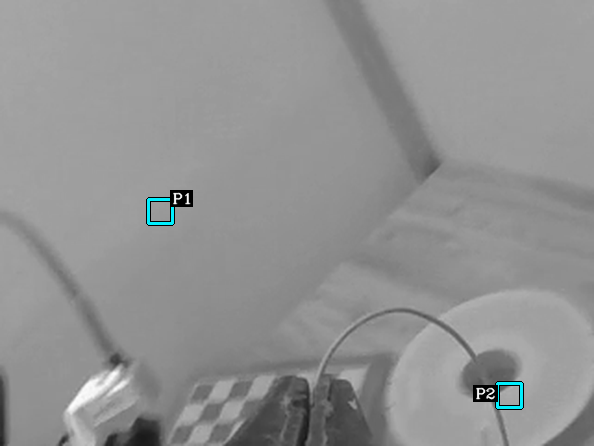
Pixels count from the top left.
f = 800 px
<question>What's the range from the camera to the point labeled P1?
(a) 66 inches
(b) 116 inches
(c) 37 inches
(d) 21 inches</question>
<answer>(c)</answer>
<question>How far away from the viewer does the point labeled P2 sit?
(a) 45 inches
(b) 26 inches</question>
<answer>(b)</answer>
